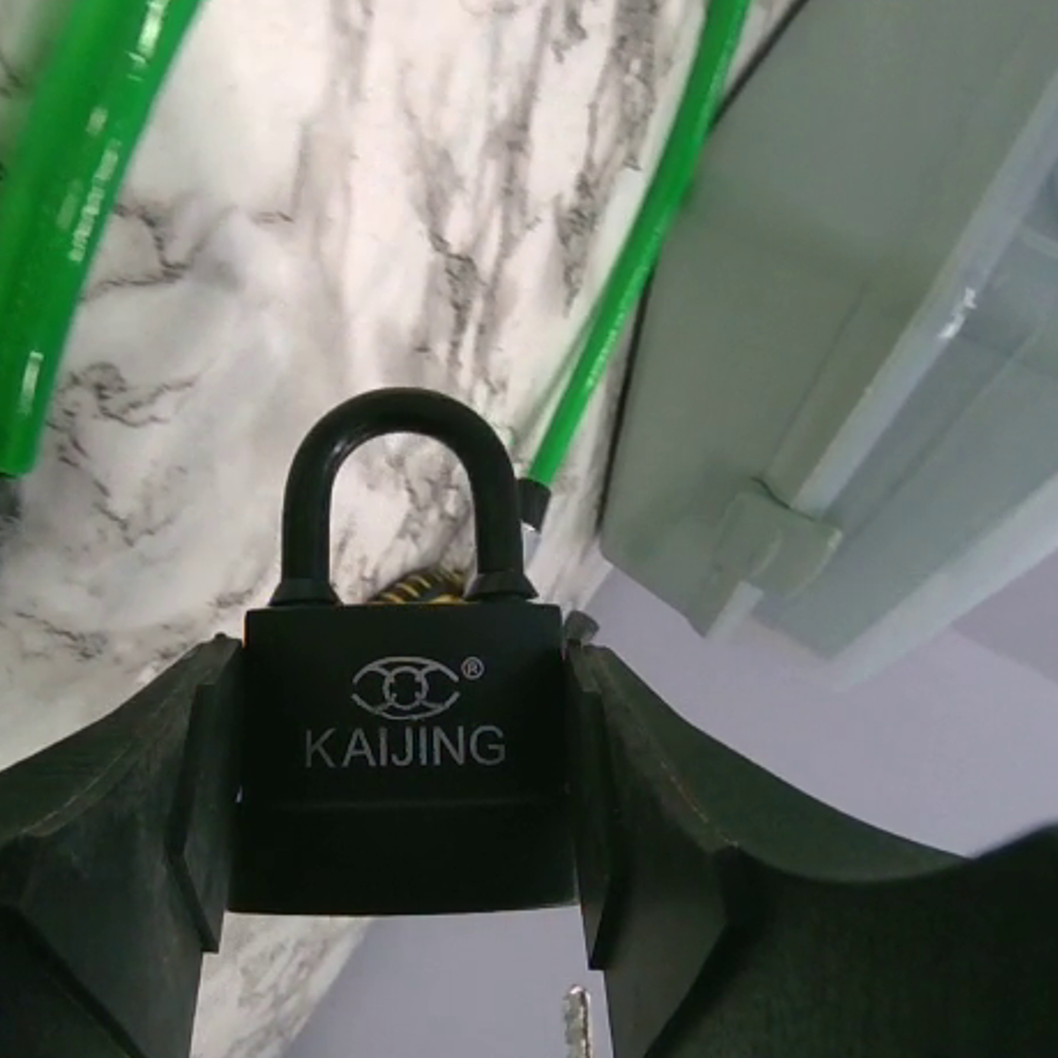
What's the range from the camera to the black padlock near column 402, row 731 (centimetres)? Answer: 13.5
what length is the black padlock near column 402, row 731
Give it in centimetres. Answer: 8.7
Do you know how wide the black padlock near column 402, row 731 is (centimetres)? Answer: 4.8
